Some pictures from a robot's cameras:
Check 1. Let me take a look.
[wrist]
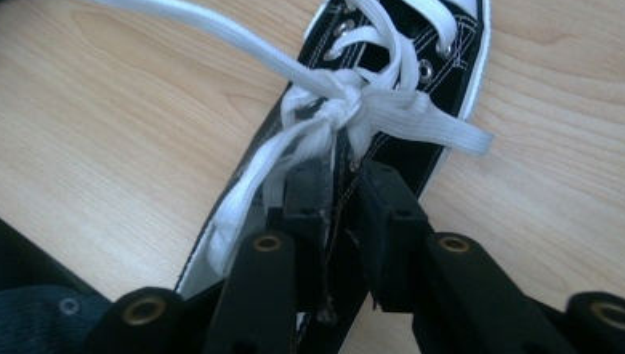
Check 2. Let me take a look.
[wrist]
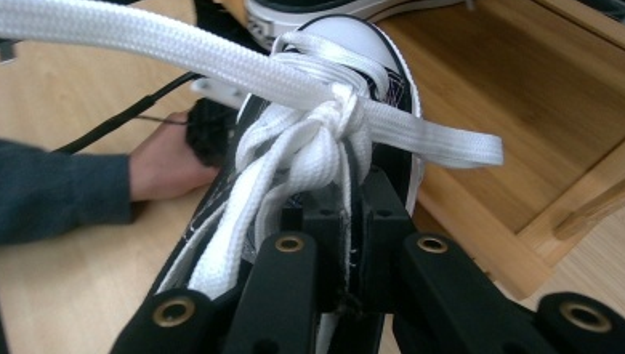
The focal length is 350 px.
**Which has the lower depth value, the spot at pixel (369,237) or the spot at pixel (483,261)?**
spot at pixel (369,237)

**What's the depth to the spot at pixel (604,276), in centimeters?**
35.8

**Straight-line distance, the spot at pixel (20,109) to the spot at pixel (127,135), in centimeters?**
16.1

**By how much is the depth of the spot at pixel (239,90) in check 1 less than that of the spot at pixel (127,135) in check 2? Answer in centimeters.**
22.8

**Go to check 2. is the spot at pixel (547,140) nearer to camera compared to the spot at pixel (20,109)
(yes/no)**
yes

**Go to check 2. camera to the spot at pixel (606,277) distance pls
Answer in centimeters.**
35.7

